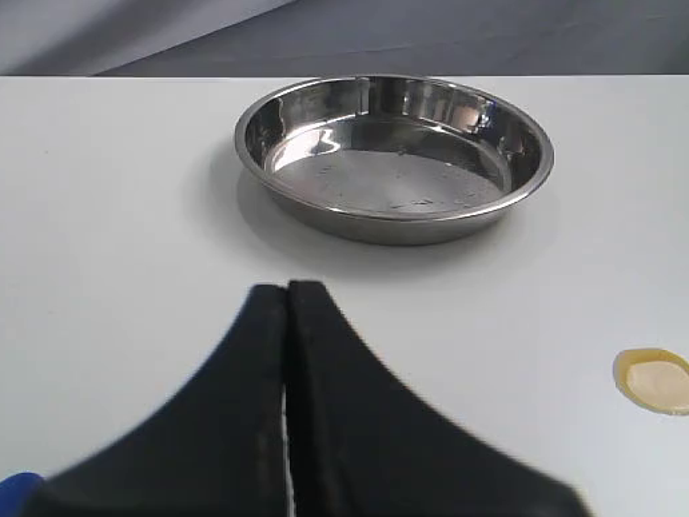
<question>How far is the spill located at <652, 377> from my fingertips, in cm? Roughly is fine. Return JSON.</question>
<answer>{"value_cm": 31}</answer>
